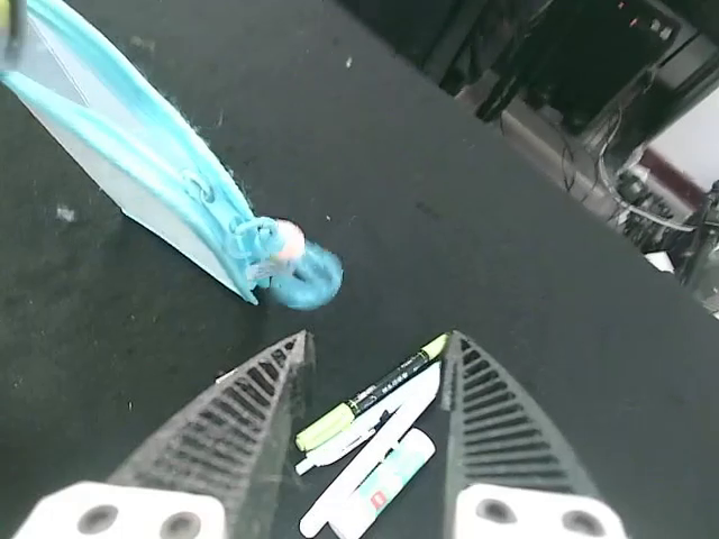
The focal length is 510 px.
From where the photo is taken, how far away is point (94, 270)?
0.339m

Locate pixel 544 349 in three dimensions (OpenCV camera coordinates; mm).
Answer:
(148, 68, 397)

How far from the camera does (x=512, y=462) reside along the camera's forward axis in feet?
0.279

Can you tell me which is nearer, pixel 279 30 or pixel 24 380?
pixel 24 380

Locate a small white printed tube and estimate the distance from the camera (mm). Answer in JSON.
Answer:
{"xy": [388, 483], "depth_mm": 319}

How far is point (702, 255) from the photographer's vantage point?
100.8 cm

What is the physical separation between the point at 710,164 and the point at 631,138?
19.1 centimetres

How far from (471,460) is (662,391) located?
0.397m

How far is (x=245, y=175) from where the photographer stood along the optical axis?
400 millimetres

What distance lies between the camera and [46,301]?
32.4 cm

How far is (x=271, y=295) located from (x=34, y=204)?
0.171 meters

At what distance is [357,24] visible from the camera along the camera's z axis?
0.509 m

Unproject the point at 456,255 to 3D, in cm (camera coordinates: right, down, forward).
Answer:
(8.4, -0.5, 41.6)

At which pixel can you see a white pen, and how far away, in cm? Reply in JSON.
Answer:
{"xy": [382, 432], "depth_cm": 33.1}

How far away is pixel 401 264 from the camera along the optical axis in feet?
1.312

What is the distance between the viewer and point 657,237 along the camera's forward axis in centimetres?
117.5

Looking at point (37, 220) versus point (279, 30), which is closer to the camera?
point (37, 220)

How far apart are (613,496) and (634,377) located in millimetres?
95
